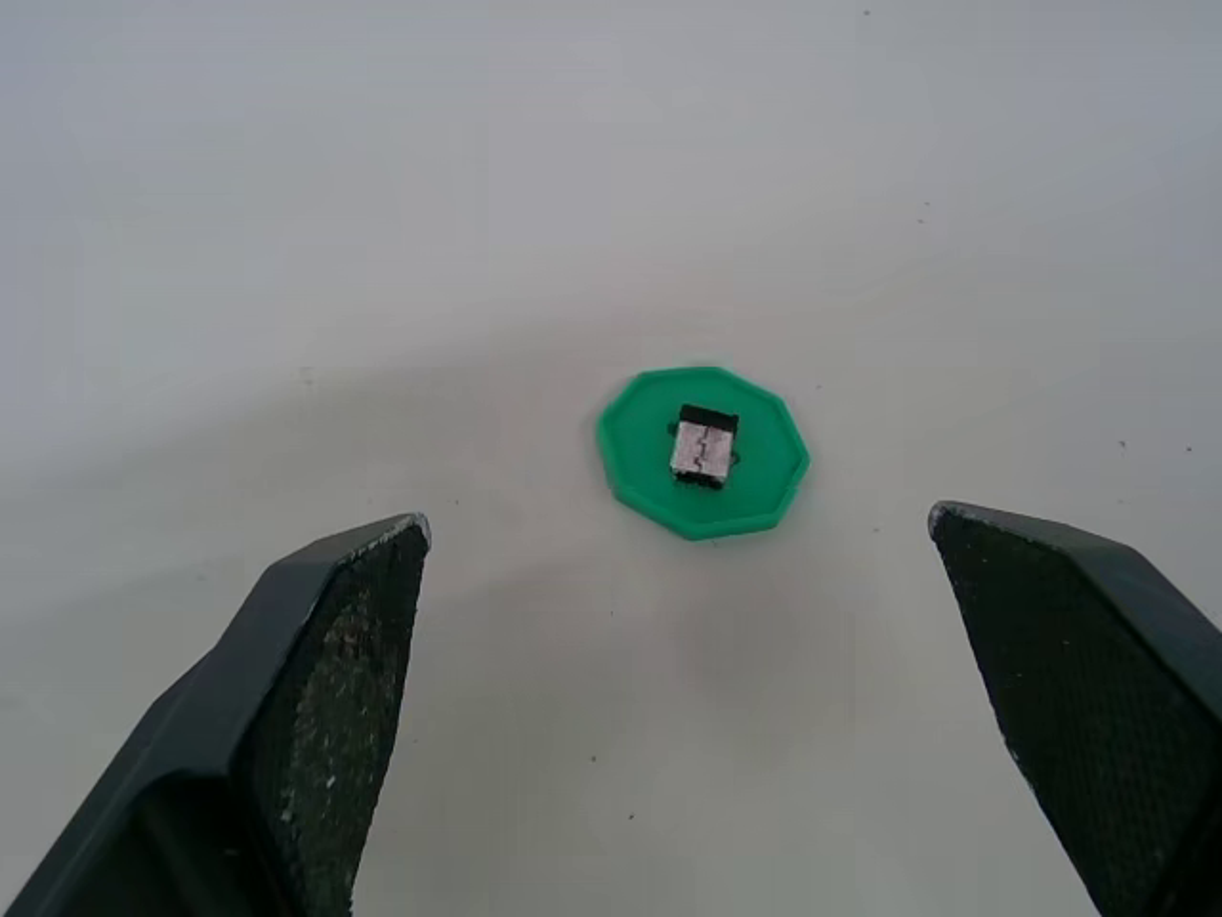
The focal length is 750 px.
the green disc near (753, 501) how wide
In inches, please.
Just about 1.8 inches.
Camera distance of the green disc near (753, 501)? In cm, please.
About 16.5 centimeters.
